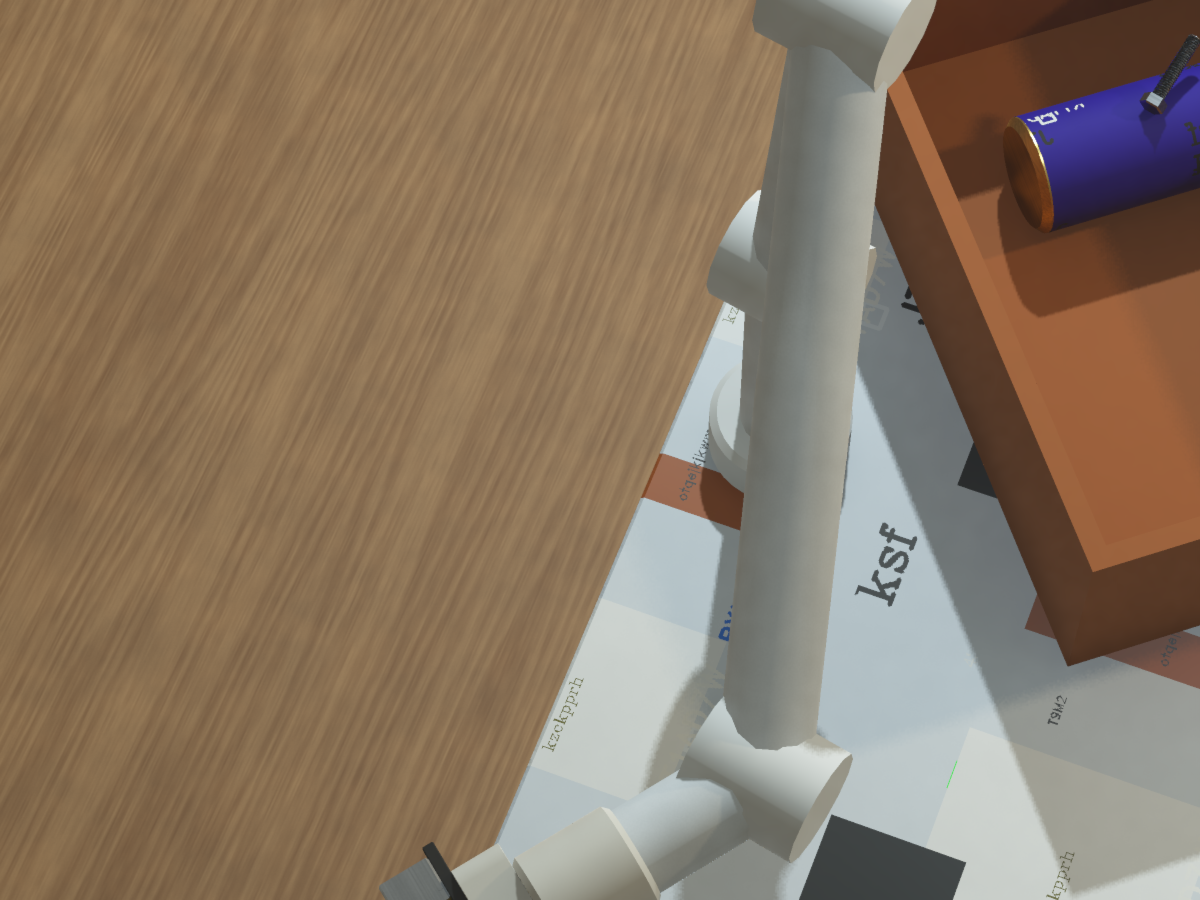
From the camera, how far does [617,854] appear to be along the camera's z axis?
167.1cm

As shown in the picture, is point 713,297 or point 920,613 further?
point 713,297

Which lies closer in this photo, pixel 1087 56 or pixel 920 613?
pixel 920 613

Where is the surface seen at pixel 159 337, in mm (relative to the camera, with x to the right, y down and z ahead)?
(-343, -88, 2845)

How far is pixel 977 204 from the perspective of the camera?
203.1 cm

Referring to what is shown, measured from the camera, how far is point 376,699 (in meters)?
2.709

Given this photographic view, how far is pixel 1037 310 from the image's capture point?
200.1 cm

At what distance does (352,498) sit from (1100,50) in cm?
89.1

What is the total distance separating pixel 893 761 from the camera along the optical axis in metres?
1.888

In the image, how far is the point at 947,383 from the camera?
6.512 ft

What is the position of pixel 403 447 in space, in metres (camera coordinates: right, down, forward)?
(-0.151, -0.002, 2.801)

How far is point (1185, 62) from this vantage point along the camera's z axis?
197.7 cm

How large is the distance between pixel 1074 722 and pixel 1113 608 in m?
0.074

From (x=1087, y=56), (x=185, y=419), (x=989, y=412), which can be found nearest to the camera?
(x=989, y=412)

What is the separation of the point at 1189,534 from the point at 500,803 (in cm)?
95.9

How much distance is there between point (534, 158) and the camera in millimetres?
2913

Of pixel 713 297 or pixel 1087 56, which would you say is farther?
pixel 713 297

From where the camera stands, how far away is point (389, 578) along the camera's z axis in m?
2.752

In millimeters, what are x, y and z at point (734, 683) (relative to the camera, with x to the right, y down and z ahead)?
(62, 108, 1686)

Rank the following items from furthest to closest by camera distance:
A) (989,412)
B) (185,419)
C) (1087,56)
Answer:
(185,419)
(1087,56)
(989,412)

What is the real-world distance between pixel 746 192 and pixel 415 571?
41.6 centimetres

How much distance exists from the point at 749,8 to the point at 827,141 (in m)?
1.363

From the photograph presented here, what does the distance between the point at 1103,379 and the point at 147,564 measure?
999 mm
